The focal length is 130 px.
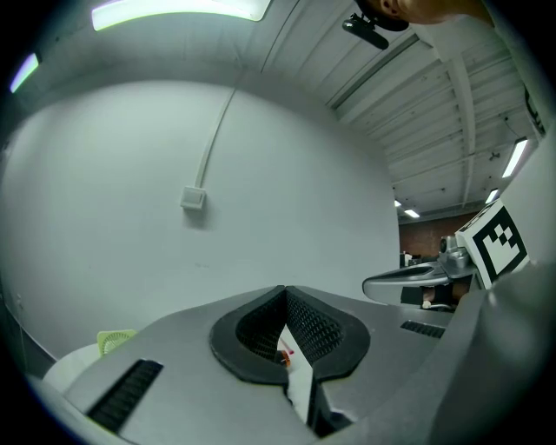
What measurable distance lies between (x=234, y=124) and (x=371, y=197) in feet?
4.032

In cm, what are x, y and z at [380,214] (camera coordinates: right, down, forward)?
(96.0, -7.8, 111.9)

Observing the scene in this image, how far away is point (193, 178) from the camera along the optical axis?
49.5cm

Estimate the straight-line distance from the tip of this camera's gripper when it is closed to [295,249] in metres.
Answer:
0.557

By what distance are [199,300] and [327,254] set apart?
685 millimetres

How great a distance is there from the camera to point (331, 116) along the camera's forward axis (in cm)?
104.6

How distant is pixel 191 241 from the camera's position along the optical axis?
46.3 centimetres

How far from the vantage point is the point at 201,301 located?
1.438ft

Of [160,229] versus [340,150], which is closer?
[160,229]

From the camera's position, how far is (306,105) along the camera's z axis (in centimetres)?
91.3

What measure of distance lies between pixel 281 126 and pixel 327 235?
0.753m

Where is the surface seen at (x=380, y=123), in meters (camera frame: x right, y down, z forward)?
(1.220, -1.217, 1.170)

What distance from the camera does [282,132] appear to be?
0.743 metres

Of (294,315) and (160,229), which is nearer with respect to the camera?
(294,315)

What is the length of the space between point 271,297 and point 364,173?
1.386 metres

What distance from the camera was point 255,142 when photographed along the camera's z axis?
652 mm

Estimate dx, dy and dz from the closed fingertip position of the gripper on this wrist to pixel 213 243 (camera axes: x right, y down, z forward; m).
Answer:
(-0.289, 0.035, 0.390)

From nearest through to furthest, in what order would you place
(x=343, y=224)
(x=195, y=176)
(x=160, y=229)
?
1. (x=160, y=229)
2. (x=195, y=176)
3. (x=343, y=224)

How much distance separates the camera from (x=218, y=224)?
51.9 cm

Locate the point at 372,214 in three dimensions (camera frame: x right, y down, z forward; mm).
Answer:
(806, -71, 1045)

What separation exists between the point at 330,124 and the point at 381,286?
4.417 ft

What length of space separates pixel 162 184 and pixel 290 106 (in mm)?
1015

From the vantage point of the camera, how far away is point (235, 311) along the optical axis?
6.6 cm

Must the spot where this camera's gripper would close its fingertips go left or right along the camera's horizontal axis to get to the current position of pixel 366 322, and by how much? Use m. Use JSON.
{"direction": "right", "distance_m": 0.036}

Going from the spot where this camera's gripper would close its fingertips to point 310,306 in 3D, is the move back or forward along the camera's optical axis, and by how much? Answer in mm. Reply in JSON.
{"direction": "back", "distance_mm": 35}

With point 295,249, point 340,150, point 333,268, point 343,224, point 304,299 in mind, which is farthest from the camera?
point 340,150

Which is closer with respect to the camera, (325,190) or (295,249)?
(295,249)
